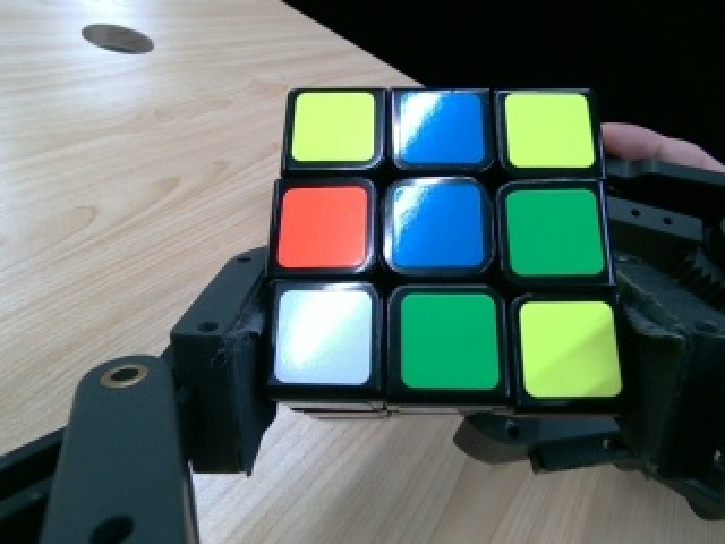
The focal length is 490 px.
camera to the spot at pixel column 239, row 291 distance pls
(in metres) 0.083
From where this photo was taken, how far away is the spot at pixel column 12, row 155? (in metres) 0.254
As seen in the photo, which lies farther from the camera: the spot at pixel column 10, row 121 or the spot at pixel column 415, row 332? spot at pixel column 10, row 121
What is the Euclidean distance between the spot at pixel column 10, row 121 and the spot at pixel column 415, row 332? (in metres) 0.294
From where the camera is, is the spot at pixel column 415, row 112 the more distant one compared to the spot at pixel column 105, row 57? nope
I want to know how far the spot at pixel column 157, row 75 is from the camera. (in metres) 0.359
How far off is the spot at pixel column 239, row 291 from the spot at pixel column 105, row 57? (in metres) 0.354
